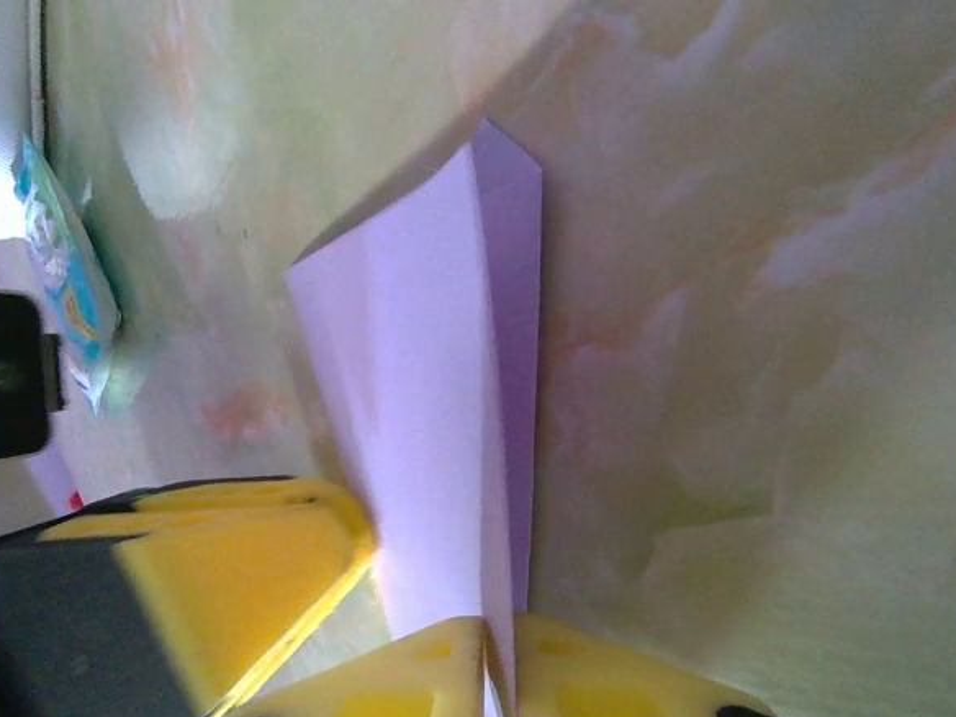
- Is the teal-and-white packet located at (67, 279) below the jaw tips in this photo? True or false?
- False.
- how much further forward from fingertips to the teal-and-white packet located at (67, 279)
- ~16.7 centimeters.
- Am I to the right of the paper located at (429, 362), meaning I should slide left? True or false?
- True.
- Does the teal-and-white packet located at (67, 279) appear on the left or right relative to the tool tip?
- Left.
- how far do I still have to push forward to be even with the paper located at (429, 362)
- ~3.4 centimeters.
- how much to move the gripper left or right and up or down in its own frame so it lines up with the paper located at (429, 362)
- 1.1 centimeters to the left, 3.0 centimeters up.
